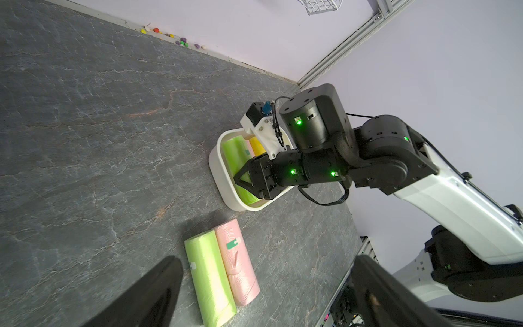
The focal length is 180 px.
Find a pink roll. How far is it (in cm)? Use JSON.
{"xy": [242, 281], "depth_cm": 31.3}
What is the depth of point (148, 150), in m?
0.324
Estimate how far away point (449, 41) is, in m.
0.583
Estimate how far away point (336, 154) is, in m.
0.207
